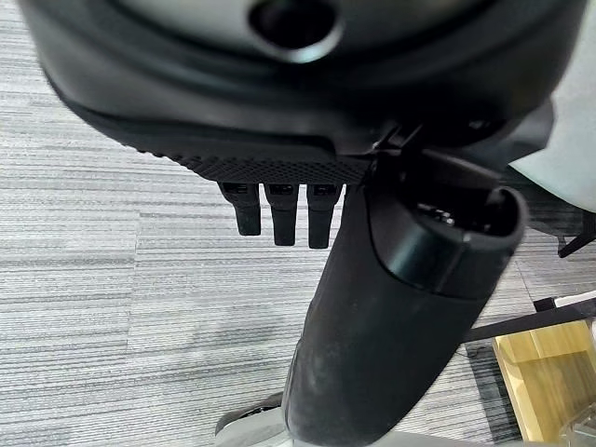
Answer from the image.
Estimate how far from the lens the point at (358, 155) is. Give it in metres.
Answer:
Depth: 0.066 m.
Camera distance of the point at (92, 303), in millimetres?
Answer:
Around 510 mm.
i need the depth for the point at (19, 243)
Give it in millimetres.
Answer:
523 mm.
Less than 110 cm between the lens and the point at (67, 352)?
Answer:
yes
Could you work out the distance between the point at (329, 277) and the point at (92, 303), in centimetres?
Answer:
About 60.5 cm, straight-line.
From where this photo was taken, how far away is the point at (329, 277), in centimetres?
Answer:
Depth: 7.1 cm.
